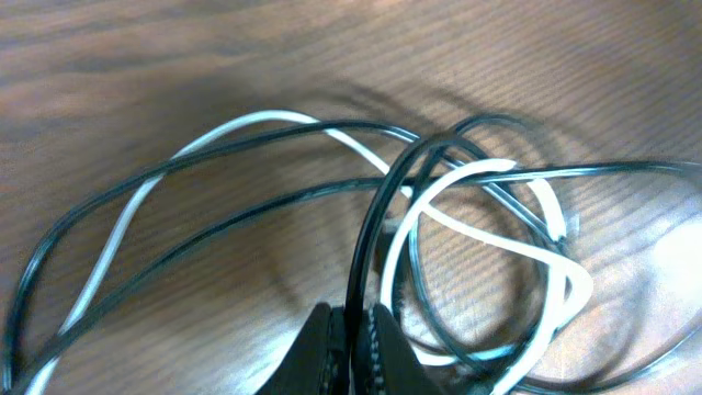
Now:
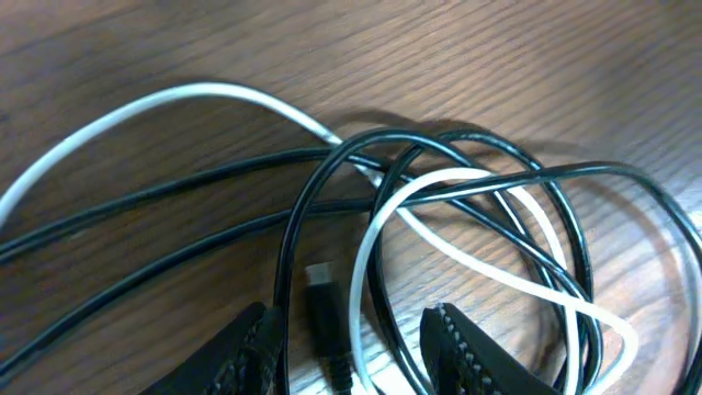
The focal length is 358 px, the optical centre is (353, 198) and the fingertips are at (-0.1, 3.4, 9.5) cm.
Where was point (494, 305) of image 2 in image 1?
[486, 263]
